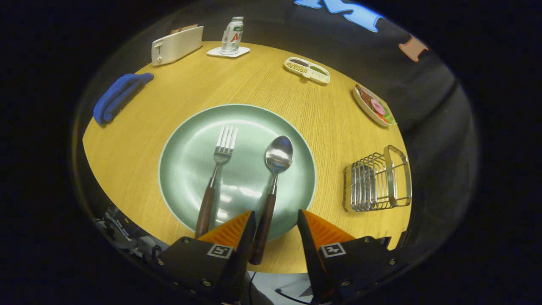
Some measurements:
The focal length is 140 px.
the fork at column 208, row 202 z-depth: 0.129 m
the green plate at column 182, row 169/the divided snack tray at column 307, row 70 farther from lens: the divided snack tray
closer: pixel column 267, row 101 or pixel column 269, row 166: pixel column 269, row 166
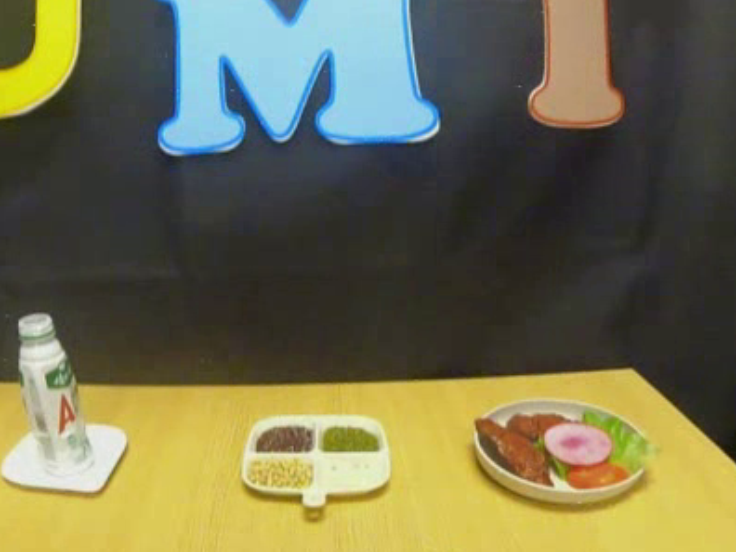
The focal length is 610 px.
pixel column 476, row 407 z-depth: 0.803 m
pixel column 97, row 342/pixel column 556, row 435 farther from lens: pixel column 97, row 342
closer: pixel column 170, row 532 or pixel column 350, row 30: pixel column 170, row 532
